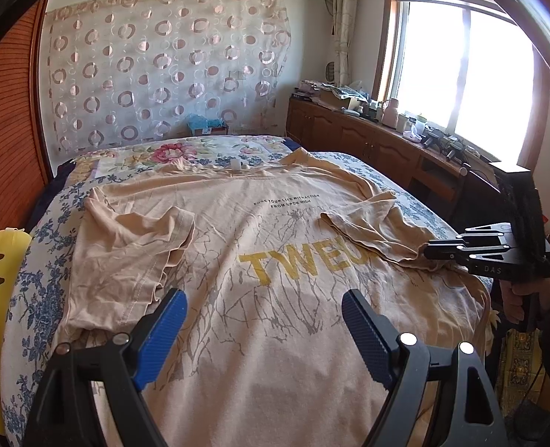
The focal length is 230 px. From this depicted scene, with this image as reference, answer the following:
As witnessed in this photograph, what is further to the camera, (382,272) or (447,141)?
(447,141)

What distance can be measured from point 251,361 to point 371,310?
9.3 centimetres

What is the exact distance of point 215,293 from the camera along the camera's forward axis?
174 millimetres

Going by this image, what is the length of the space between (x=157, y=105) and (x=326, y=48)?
5.968 feet

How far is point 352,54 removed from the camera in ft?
5.486

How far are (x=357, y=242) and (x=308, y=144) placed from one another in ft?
6.436

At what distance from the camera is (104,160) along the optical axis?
35.92 inches

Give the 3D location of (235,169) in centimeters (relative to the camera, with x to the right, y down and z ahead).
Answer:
(-6.7, -9.1, 37.6)

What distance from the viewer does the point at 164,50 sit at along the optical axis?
130.8 centimetres

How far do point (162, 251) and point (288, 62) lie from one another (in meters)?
2.336

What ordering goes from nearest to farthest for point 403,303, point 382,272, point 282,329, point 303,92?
point 282,329, point 403,303, point 382,272, point 303,92

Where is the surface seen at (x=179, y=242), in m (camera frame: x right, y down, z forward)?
(-0.094, 0.018, 0.209)

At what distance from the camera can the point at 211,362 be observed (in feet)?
0.425

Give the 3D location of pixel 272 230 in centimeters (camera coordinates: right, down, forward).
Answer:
(-0.2, 0.8, 25.9)

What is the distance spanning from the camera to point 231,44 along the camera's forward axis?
1.525 metres

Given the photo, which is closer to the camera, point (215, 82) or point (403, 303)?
point (403, 303)

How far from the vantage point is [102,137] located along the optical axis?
1458mm

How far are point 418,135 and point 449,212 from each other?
0.883 meters

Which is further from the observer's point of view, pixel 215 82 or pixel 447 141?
pixel 215 82

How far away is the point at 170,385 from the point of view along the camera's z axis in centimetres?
10.5

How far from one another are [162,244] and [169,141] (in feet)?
4.100

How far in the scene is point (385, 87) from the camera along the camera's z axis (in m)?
1.606

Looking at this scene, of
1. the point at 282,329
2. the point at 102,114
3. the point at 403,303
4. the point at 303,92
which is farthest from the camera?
the point at 303,92
